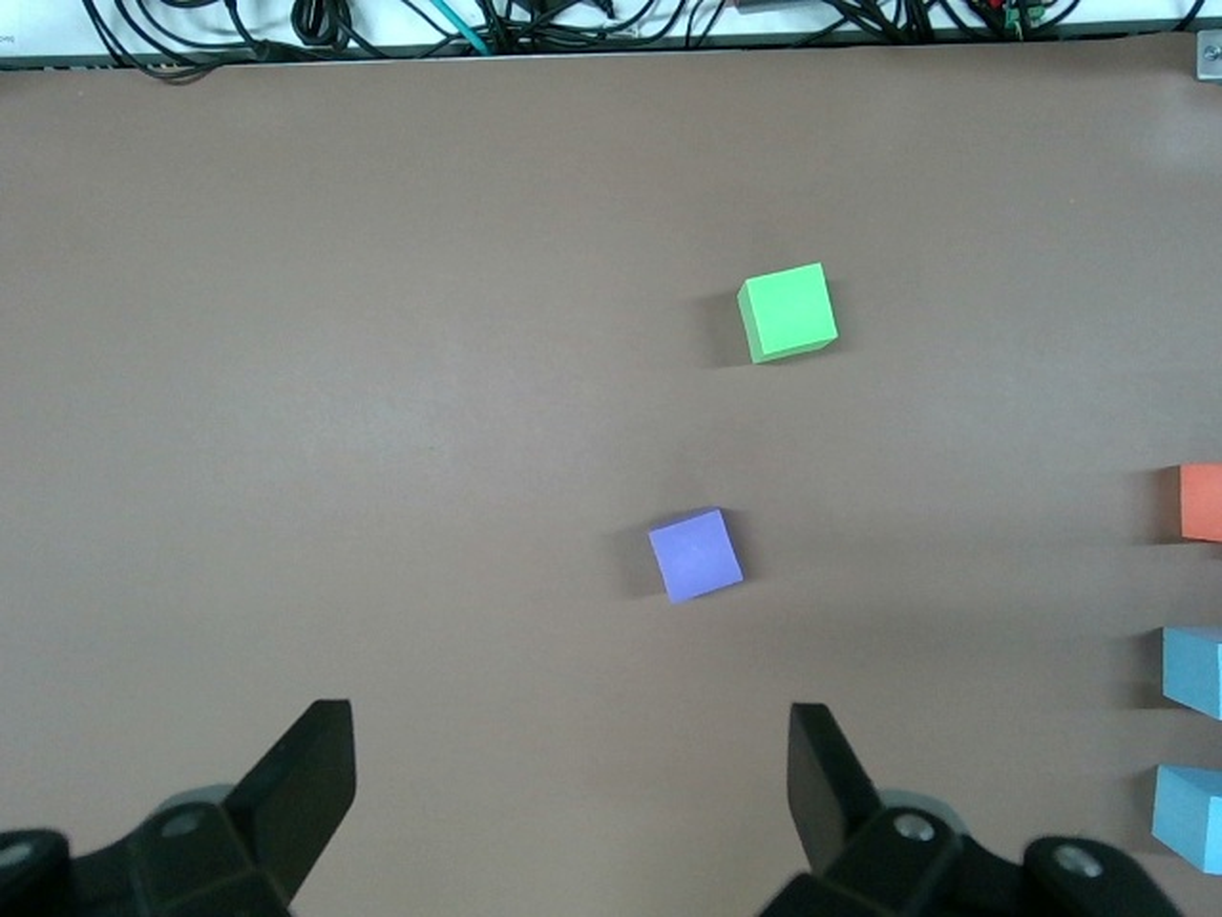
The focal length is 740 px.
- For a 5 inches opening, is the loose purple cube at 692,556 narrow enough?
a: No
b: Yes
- b: Yes
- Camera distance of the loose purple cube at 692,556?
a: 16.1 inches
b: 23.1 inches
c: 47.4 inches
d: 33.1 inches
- b: 23.1 inches
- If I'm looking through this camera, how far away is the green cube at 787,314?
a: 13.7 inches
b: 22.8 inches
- b: 22.8 inches
